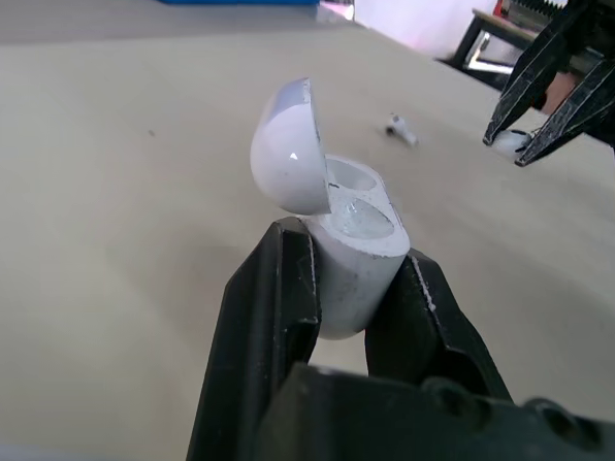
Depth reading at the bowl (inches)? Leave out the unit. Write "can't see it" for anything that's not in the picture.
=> can't see it
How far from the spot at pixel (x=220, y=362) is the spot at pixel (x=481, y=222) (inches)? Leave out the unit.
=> 8.9
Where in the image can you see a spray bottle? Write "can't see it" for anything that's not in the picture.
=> can't see it
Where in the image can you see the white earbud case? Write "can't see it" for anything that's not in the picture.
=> (x=360, y=225)
